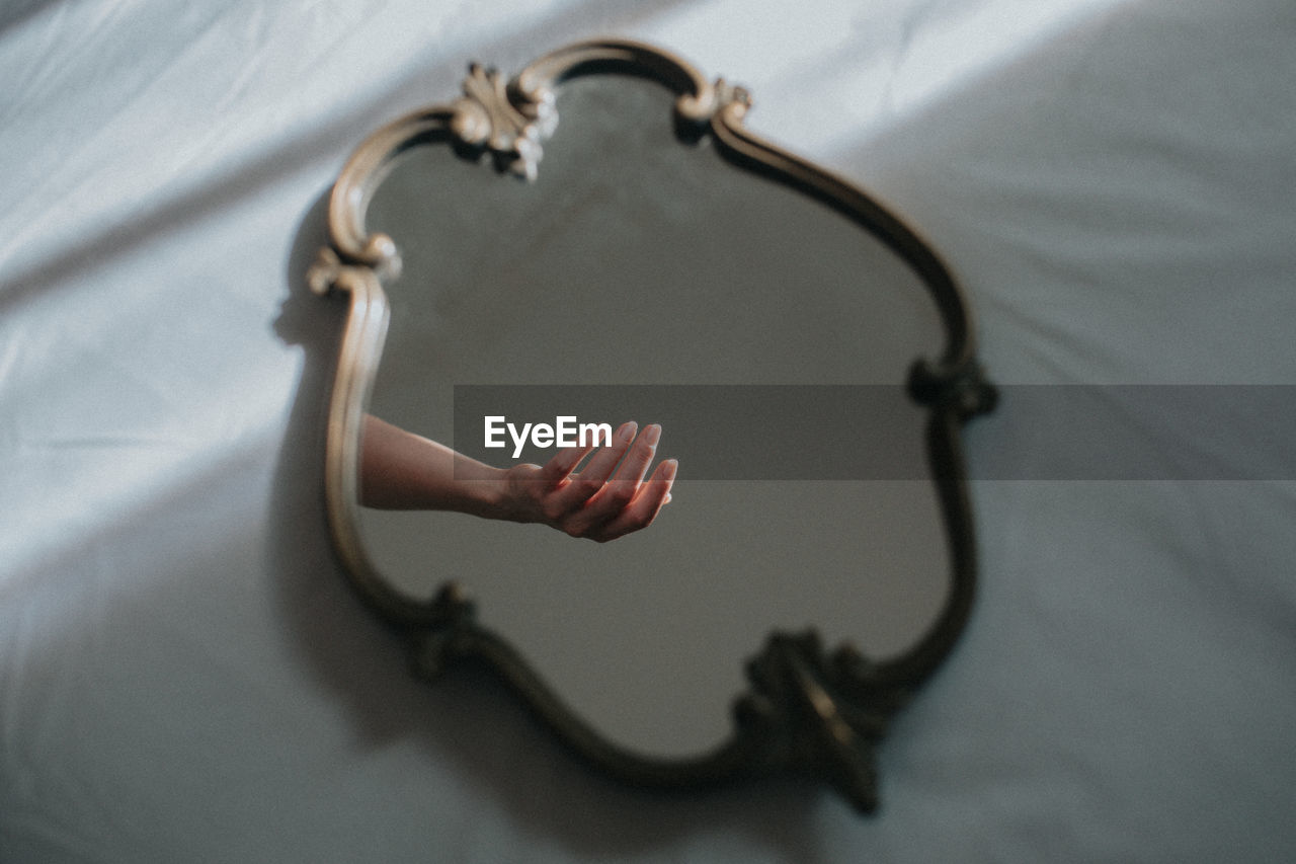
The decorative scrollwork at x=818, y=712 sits 20.1 inches from the camera.
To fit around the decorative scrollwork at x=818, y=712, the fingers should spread 3.1 inches.
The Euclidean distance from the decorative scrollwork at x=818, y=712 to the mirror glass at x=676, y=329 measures 9.6 inches.
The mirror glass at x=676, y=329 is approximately 14.5 inches in width.
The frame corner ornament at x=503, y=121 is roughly 2.3 inches across.
